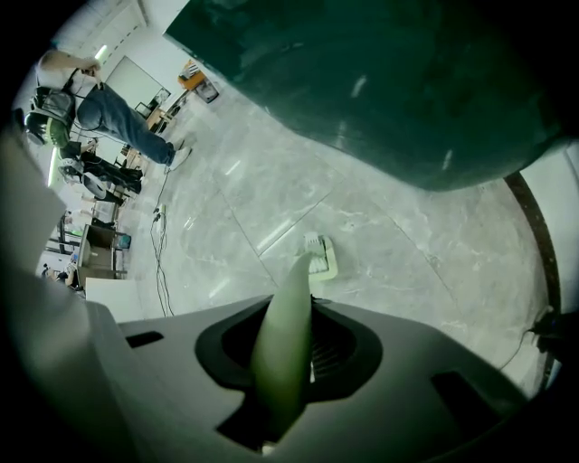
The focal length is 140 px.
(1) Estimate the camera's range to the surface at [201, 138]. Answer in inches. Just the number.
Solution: 34.5
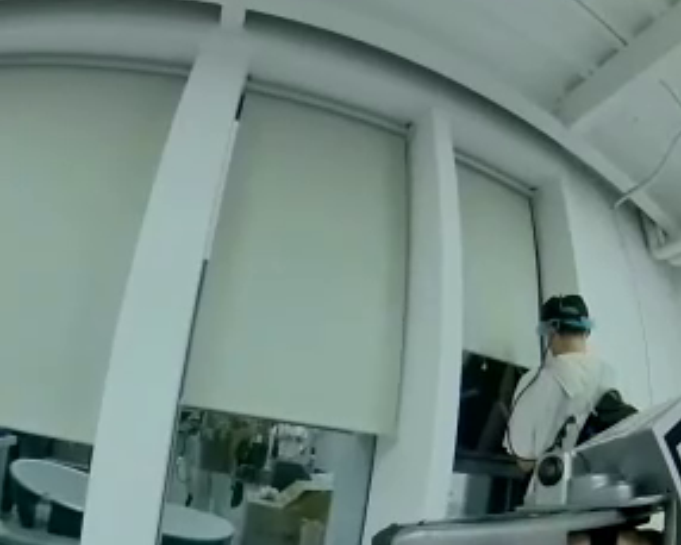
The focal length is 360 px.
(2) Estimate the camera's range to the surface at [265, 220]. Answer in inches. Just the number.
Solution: 53.2
